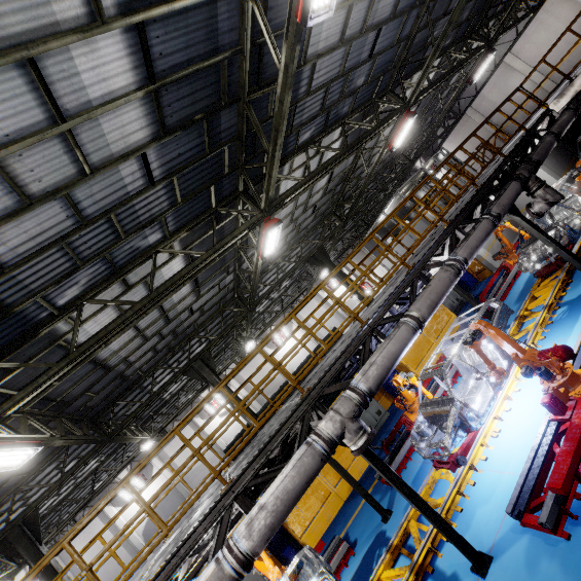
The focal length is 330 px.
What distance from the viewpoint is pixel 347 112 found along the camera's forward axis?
11188 millimetres

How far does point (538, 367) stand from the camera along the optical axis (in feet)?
21.0

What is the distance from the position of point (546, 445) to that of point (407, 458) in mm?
5197

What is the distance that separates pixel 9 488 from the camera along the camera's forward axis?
469 inches

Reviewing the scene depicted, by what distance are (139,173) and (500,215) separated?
852cm

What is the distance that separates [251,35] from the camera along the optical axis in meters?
5.62

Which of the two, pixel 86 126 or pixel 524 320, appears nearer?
pixel 86 126

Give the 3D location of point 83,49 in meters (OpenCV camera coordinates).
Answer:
(-2.53, -2.96, 4.12)

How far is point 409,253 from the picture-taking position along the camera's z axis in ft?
26.6

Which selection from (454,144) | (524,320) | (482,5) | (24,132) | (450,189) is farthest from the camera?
(454,144)

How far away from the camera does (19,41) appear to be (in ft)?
11.9

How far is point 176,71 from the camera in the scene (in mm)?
5260

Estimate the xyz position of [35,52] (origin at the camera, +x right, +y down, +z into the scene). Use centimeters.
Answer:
(-281, -263, 373)

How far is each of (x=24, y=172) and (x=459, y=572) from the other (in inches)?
379

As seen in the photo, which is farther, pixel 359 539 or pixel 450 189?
pixel 450 189

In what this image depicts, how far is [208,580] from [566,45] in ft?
94.9

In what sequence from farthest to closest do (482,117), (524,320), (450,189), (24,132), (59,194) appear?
1. (482,117)
2. (450,189)
3. (524,320)
4. (59,194)
5. (24,132)

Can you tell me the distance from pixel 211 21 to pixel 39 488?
1806 centimetres

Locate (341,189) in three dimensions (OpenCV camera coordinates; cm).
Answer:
(277, -534, 1728)

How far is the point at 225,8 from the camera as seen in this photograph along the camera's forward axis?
5.12 m

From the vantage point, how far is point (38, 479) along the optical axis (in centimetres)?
1350

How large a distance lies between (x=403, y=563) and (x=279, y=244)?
12.3 metres
